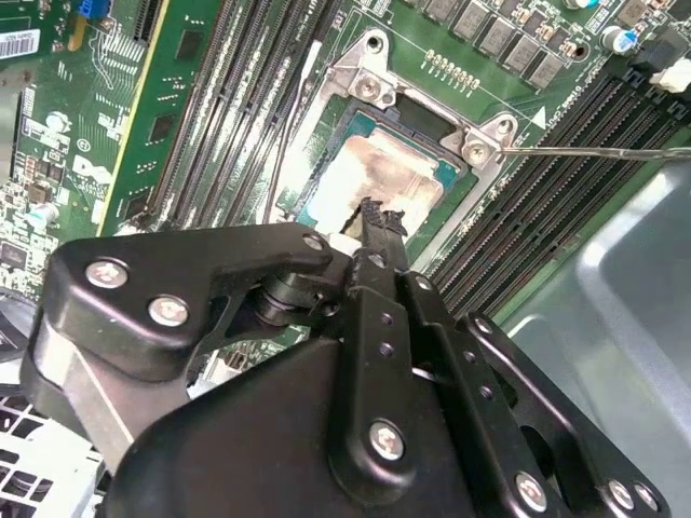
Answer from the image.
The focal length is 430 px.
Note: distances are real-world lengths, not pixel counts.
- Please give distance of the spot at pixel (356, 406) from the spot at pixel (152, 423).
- 3.0 cm.
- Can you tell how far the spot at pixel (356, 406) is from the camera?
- 6.5 cm.
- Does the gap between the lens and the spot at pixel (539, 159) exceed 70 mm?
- Yep.
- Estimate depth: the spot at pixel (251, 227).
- 10.6 cm.
